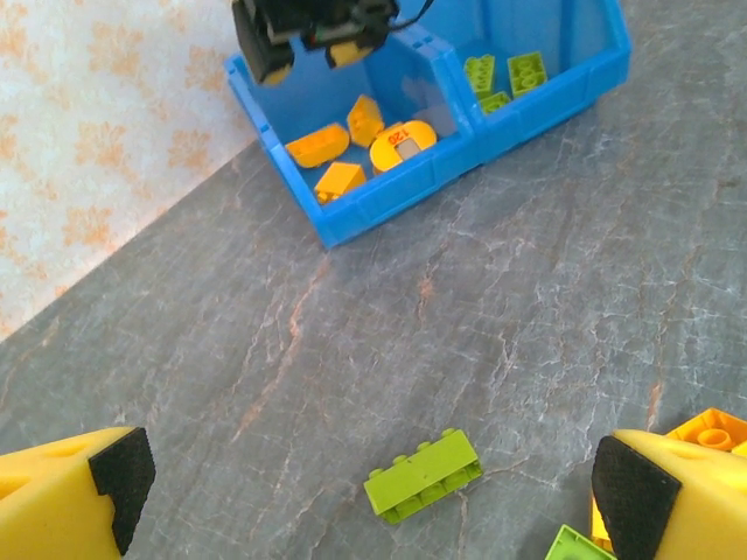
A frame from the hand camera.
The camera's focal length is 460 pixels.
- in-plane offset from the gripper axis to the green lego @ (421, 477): 2.7 cm right, 13.4 cm down.
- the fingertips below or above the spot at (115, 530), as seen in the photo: Above.
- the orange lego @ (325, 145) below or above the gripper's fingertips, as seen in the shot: Above.
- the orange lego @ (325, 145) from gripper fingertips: 43.5 cm.
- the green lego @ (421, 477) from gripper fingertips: 17.6 cm.
